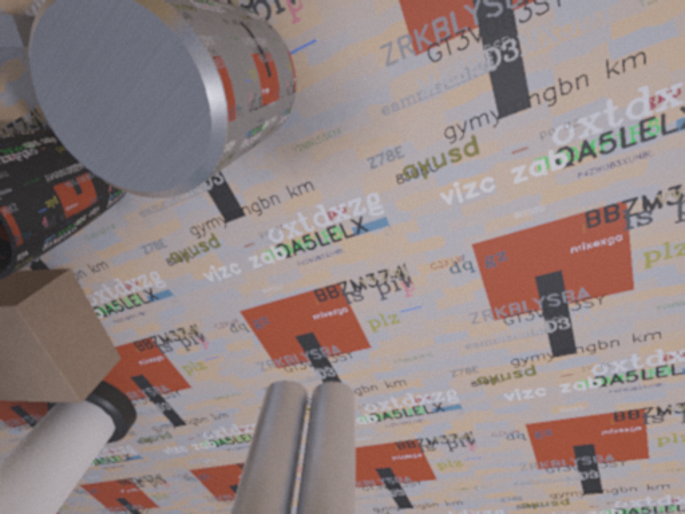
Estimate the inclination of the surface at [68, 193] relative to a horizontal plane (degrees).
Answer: Approx. 87°.
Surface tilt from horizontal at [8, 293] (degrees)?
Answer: Approx. 90°.
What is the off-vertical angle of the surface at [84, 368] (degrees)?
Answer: Approx. 0°.
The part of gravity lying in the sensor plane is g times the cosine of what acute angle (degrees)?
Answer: Approx. 59°.
